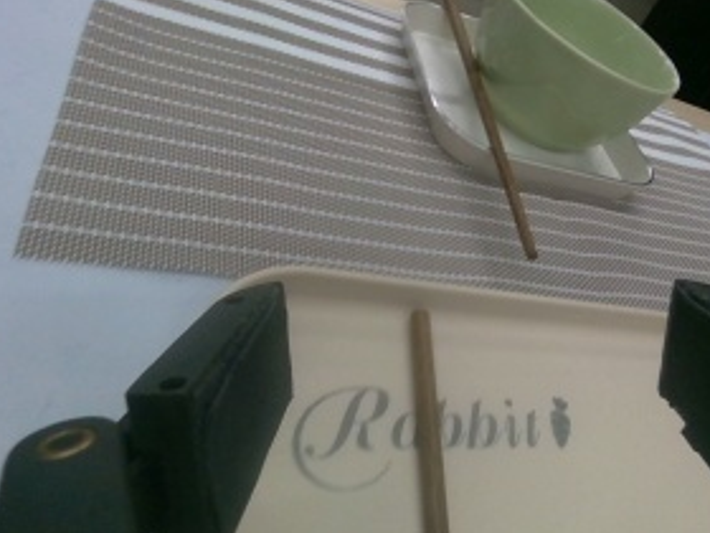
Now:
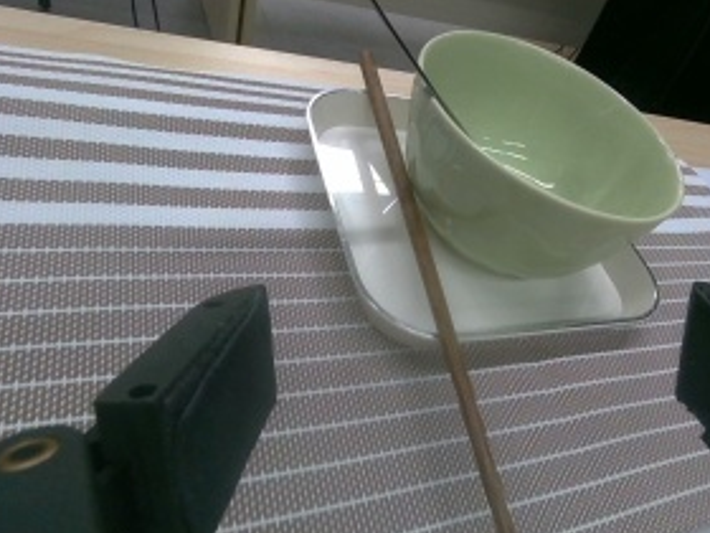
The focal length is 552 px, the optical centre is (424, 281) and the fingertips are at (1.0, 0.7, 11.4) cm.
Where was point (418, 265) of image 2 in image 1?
[478, 111]
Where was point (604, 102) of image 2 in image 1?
[625, 30]
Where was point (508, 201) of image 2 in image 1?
[552, 65]
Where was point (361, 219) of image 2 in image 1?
[436, 88]
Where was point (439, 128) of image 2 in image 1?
[508, 7]
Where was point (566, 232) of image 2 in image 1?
[590, 96]
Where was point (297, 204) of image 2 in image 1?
[390, 69]
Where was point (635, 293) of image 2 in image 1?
[632, 171]
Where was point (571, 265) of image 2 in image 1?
[588, 130]
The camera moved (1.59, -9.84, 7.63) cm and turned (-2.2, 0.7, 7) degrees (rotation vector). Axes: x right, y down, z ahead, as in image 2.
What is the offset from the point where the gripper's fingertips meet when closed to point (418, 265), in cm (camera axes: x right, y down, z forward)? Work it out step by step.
Match in image 1: (478, 111)
Lens distortion: small
With the camera's turn undone = (478, 111) rotated by (2.2, -0.7, -7) degrees = (449, 83)
Parallax in y = 83 − 265 = -182 px
Pixels from centre = 83 − 281 = -198 px
Depth = (focal length × move down − pixels from centre × move ahead) ÷ parallax = (552 × (-9.84) − (-198) × 7.63) ÷ (-182) = (-5431.68 − (-1510.74)) ÷ (-182) = -3920.94 ÷ (-182) = 21.5 cm
Right of the camera = (x − centre x) × depth ÷ focal length = (418 − 424) × 21.5 ÷ 552 = -0.2 cm
Down from the camera = (y − centre y) × depth ÷ focal length = (265 − 281) × 21.5 ÷ 552 = -0.6 cm
From the fingertips = (right, down, depth) − fingertips = (-0.2, -0.6, 21.5) − (1.0, 0.7, 11.4) = (-1.2, -1.3, 10.1) cm
If I closed now, would that point be between the fingertips? no
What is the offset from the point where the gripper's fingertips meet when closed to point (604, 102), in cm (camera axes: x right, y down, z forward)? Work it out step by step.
Match in image 1: (625, 30)
Lens distortion: small
With the camera's turn undone = (625, 30) rotated by (2.2, -0.7, -7) degrees = (587, -18)
Parallax in y = -18 − 102 = -120 px
Pixels from centre = -18 − 281 = -299 px
Depth = (focal length × move down − pixels from centre × move ahead) ÷ parallax = (552 × (-9.84) − (-299) × 7.63) ÷ (-120) = (-5431.68 − (-2281.37)) ÷ (-120) = -3150.31 ÷ (-120) = 26.3 cm
Right of the camera = (x − centre x) × depth ÷ focal length = (604 − 424) × 26.3 ÷ 552 = 8.6 cm
Down from the camera = (y − centre y) × depth ÷ focal length = (102 − 281) × 26.3 ÷ 552 = -8.5 cm
From the fingertips = (right, down, depth) − fingertips = (8.6, -8.5, 26.3) − (1.0, 0.7, 11.4) = (7.6, -9.2, 14.9) cm
If I closed now, would that point be between the fingertips? no
